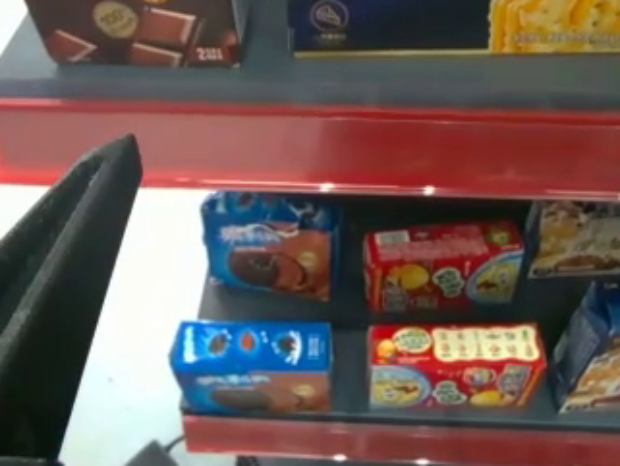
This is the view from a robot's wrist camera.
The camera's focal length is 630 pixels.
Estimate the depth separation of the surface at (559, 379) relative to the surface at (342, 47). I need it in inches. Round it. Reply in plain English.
11 inches.
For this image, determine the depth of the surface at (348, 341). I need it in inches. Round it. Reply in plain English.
24 inches or so.
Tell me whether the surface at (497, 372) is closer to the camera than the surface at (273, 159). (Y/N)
N
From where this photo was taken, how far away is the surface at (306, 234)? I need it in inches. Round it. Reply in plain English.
I'd estimate 24 inches.
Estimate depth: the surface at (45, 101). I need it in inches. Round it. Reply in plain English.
That's 11 inches.
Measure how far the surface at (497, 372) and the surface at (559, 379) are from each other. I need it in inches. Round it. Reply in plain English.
roughly 3 inches
